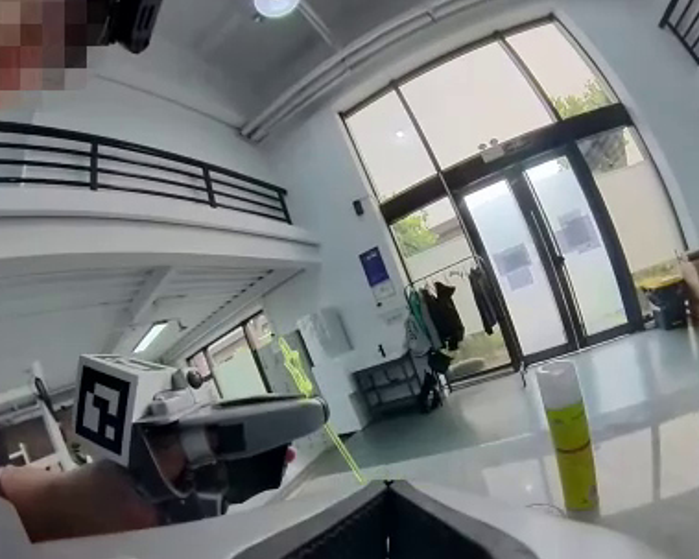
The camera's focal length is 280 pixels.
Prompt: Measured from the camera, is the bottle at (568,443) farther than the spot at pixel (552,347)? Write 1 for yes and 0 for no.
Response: 0

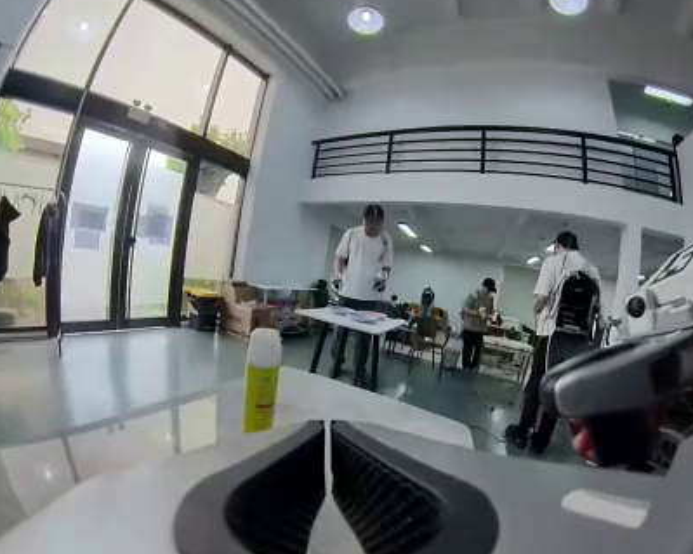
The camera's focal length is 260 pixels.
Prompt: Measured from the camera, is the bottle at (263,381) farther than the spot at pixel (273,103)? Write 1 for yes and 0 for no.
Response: 0

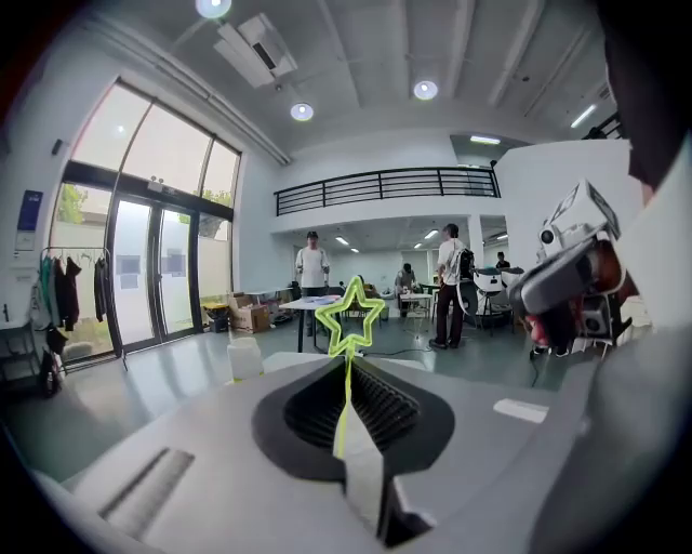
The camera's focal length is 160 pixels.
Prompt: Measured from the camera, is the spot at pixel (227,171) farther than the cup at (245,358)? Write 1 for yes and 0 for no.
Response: 1

